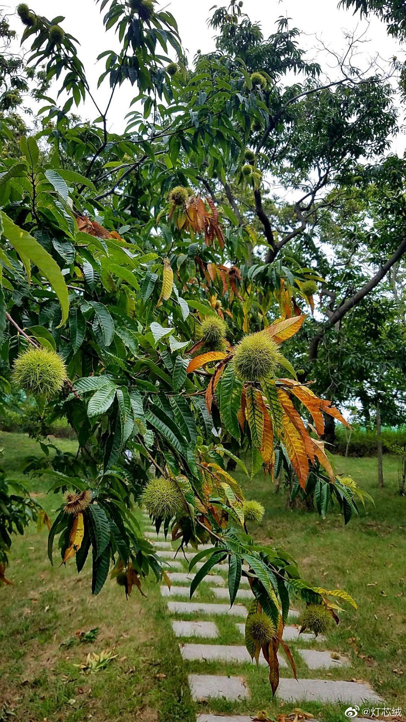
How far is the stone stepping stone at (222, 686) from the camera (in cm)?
249.6
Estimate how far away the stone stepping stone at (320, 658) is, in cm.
297.7
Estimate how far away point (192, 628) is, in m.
3.180
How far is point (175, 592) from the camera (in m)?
3.840
